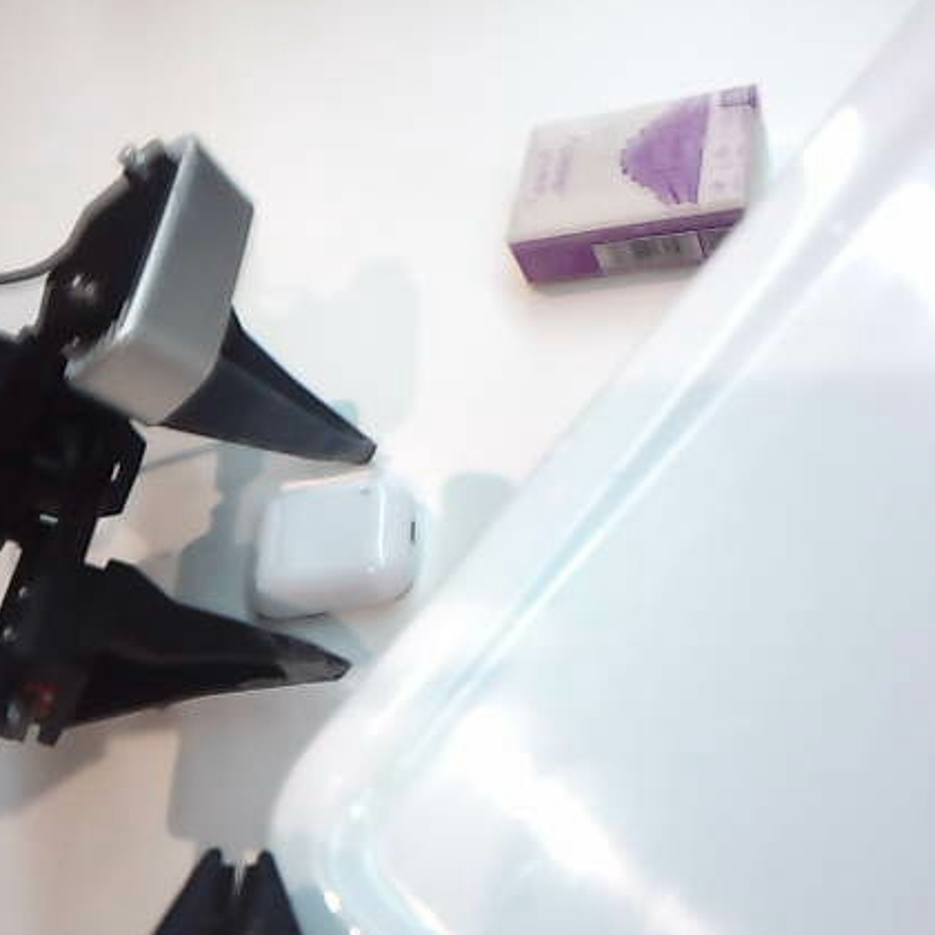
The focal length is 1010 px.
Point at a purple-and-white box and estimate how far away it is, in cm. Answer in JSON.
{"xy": [638, 187], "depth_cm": 31.9}
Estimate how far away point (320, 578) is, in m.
0.309
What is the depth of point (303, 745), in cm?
29.8
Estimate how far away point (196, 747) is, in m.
0.315
